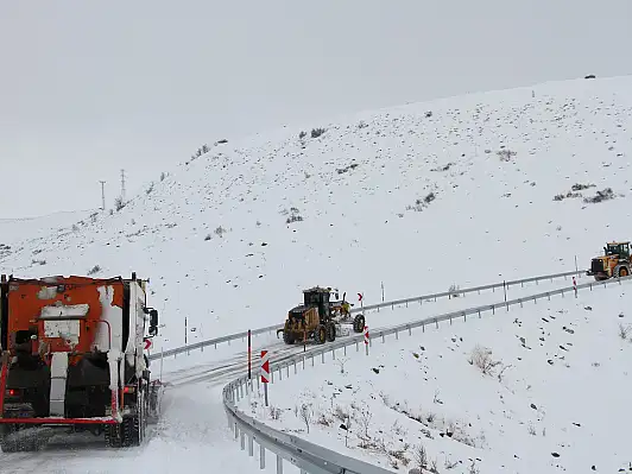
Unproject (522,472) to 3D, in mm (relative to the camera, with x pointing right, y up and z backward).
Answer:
(5317, -6067, -15993)

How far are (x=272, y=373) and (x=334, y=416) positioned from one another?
394 cm

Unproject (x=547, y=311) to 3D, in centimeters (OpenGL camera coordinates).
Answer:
(1115, -361, -2987)

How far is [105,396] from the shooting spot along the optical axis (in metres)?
11.6

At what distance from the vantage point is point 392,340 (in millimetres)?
25664

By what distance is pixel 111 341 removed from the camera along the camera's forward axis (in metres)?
11.8

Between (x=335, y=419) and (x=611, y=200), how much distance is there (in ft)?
139

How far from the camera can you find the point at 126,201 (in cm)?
7788

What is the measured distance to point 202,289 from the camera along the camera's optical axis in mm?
39960

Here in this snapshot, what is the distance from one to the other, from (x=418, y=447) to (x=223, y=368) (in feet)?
33.2

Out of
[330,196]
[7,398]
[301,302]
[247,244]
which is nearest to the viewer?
[7,398]

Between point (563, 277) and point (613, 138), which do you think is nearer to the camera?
point (563, 277)

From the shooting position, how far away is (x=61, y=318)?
38.0 ft

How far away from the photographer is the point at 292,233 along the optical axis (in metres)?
49.9

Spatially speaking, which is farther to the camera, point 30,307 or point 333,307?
point 333,307

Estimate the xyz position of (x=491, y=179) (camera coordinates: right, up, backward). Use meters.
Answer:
(16.62, 5.41, -58.93)

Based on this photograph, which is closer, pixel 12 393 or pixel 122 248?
pixel 12 393

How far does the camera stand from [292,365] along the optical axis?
877 inches

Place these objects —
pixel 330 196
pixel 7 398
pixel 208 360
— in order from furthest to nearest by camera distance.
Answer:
pixel 330 196 > pixel 208 360 > pixel 7 398

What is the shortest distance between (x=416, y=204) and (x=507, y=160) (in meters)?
13.8

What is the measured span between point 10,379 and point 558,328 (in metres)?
23.2

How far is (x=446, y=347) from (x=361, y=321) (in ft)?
17.5

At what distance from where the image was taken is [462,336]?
26276 mm
